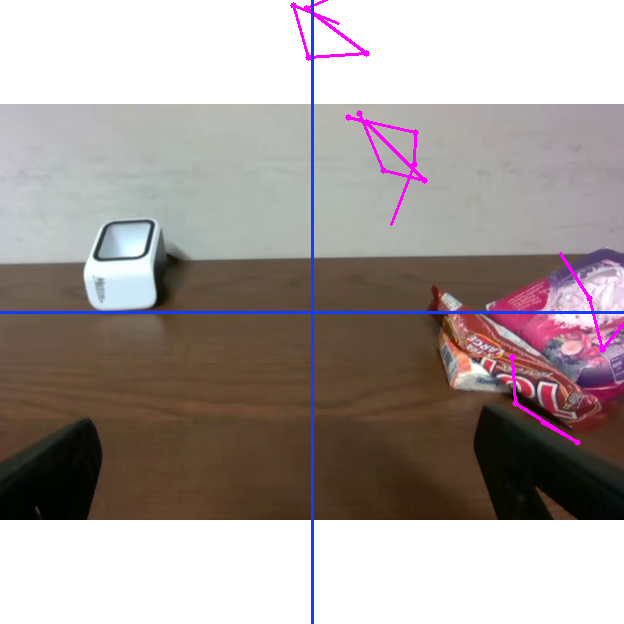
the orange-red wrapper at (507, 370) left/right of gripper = right
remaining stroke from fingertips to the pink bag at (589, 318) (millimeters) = 225
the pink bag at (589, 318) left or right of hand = right
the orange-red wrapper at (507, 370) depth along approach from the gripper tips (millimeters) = 199
